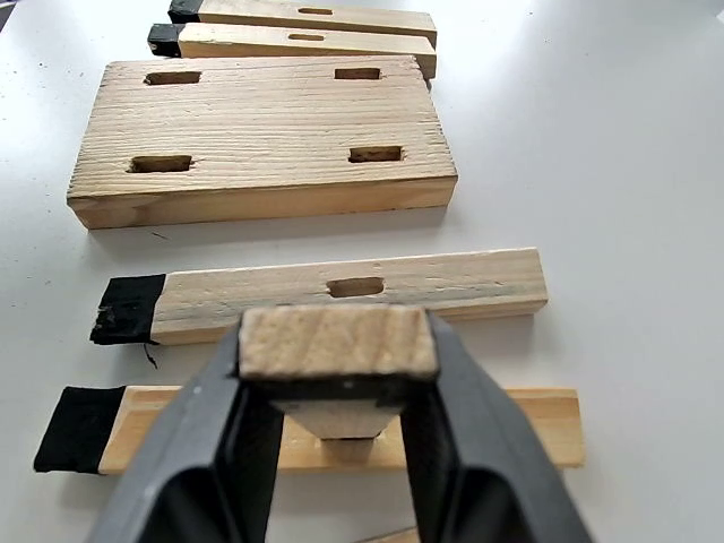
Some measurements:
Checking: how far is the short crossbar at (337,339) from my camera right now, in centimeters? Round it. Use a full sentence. In this image, the depth of the short crossbar at (337,339) is roughly 6 centimeters.
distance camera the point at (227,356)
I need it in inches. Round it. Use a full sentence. The depth of the point at (227,356) is 3 inches.
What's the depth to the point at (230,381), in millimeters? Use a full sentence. From the lens, the point at (230,381) is about 66 millimeters away.
